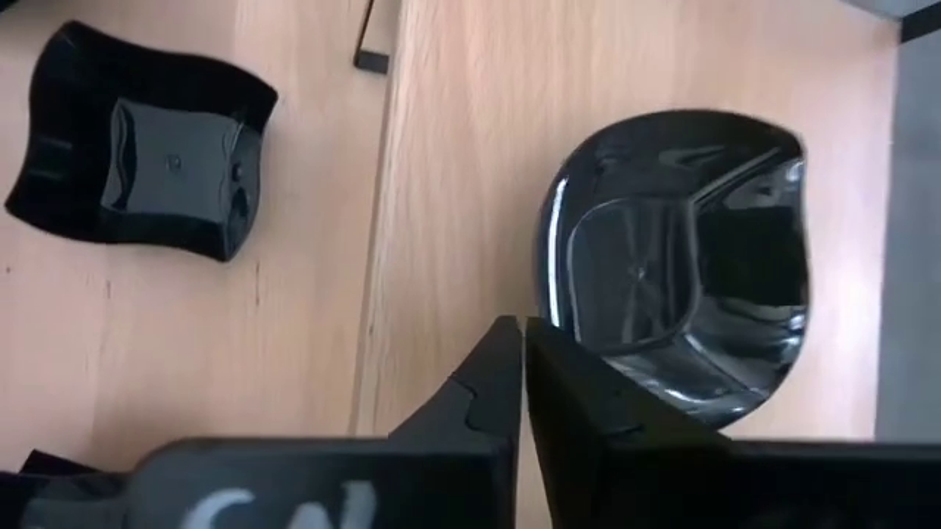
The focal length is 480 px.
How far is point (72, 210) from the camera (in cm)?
20.3
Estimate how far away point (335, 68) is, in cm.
26.1
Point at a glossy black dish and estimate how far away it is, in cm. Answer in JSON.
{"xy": [141, 174], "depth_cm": 21.9}
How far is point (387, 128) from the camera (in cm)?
12.6
